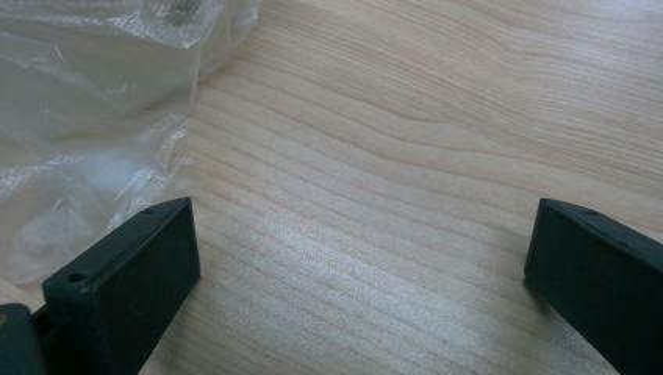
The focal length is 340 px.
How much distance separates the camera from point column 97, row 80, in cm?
8.1 cm
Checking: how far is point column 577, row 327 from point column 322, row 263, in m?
0.062 m
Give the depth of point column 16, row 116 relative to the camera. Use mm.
78 mm
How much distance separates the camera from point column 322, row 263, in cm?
10.0 cm
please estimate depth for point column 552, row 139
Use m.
0.118 m
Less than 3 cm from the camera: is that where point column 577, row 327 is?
No
